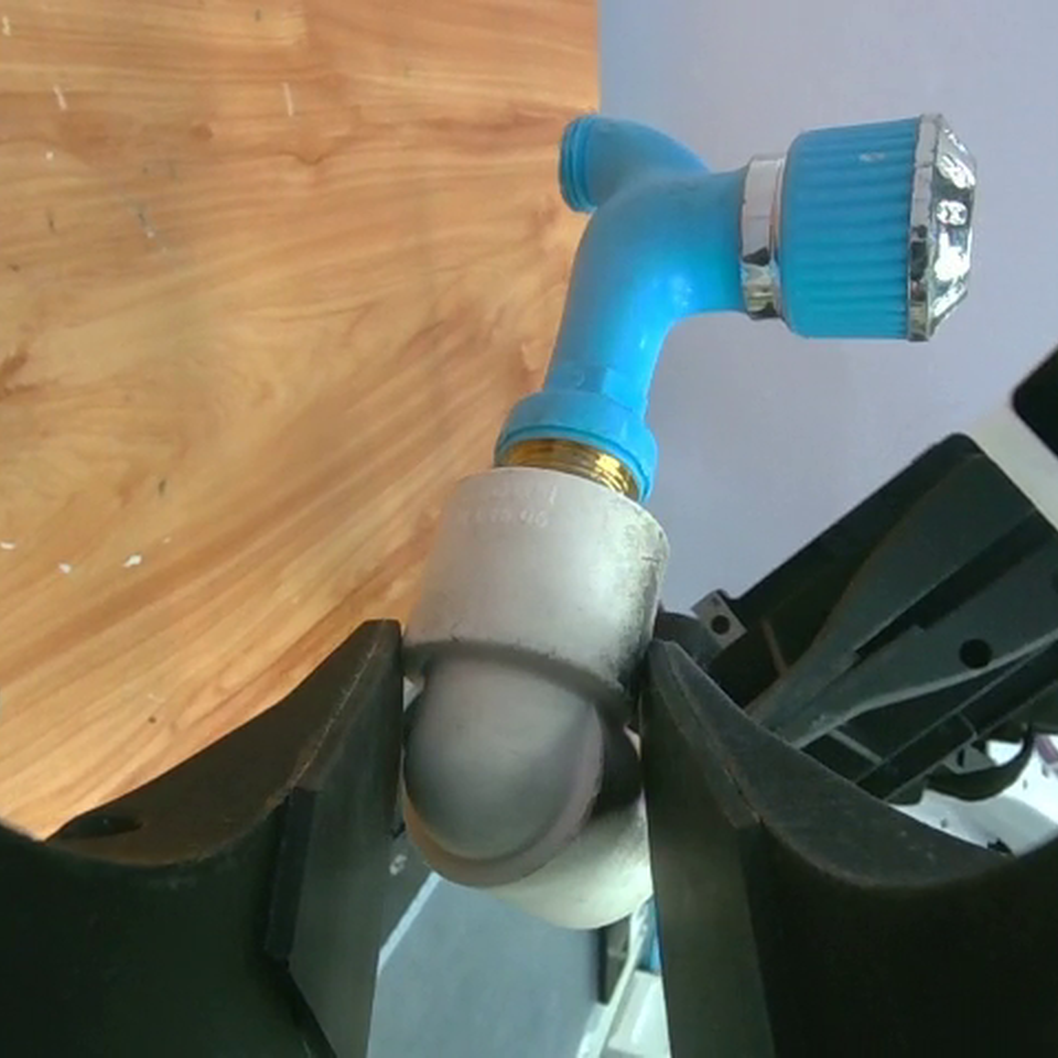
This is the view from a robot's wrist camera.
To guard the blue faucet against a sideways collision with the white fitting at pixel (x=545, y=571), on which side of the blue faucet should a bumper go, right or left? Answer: Left.
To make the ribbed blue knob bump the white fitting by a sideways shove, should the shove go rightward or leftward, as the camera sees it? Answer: Leftward.
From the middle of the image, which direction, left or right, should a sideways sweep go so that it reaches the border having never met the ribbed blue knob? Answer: Left.
